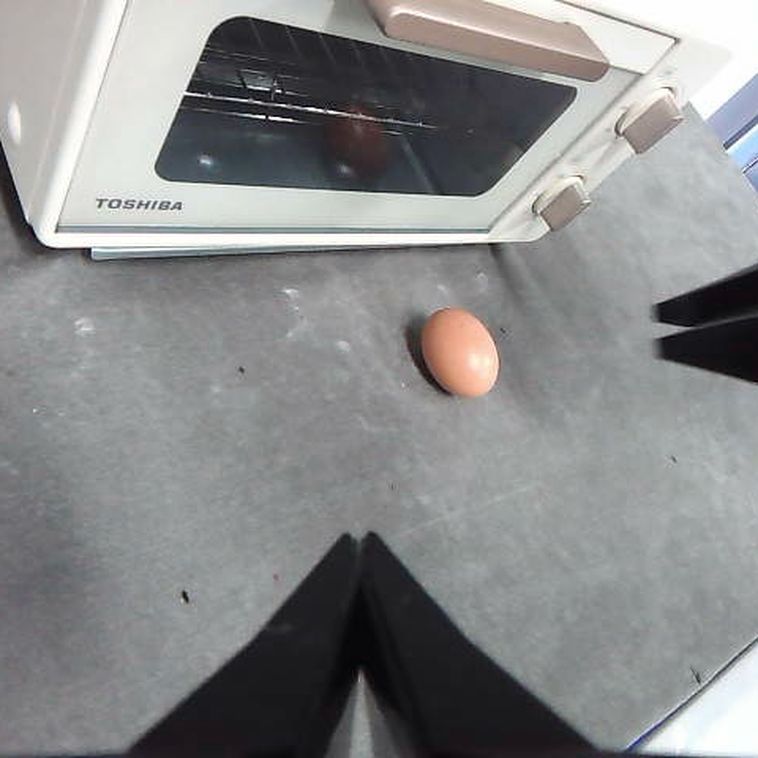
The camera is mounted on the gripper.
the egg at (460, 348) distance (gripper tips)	12.8 inches
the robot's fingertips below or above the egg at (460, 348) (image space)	below
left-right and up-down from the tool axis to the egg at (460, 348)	right: 2.4 inches / down: 2.5 inches
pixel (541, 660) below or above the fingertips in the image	below
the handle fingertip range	8.8 inches
